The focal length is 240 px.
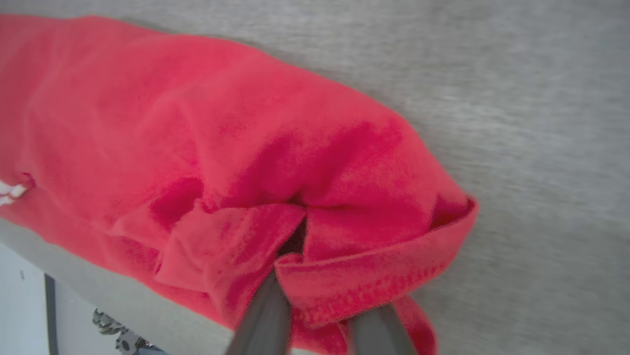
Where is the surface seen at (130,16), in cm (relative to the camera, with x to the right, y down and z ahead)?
(-8.9, -7.7, 11.4)

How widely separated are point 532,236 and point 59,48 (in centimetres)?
23.7

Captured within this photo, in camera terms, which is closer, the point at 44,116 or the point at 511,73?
the point at 511,73

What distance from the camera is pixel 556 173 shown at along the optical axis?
0.07 metres

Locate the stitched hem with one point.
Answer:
(363, 286)

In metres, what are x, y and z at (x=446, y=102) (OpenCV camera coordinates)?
(0.042, -0.023, 0.077)

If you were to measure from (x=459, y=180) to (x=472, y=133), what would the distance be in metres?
0.01

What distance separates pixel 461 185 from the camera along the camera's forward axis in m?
0.08

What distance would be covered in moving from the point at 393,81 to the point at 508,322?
92 millimetres

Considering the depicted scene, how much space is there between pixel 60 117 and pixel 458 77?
8.36 inches

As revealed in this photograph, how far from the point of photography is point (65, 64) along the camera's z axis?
0.13m

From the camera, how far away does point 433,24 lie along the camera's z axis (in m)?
0.07

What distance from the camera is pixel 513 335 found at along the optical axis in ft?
0.27

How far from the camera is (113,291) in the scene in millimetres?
176

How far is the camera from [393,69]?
0.08 metres

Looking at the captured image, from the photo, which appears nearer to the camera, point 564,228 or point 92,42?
point 564,228

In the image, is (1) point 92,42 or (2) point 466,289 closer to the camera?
(2) point 466,289

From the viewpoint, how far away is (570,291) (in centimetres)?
7.3
